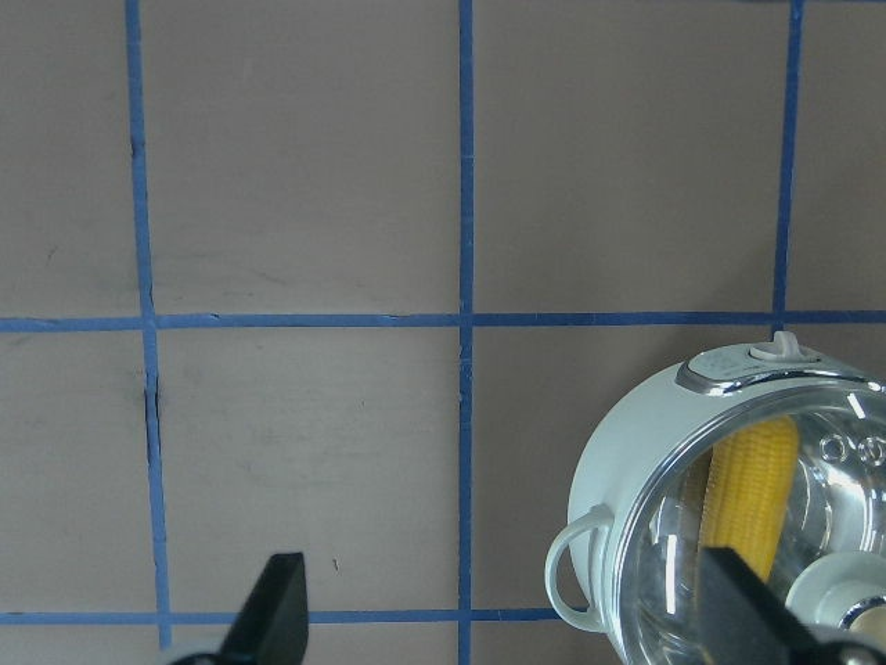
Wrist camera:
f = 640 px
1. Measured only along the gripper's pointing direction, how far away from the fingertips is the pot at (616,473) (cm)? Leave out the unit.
23.6
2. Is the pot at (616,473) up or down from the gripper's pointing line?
down
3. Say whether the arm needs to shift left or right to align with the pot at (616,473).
right
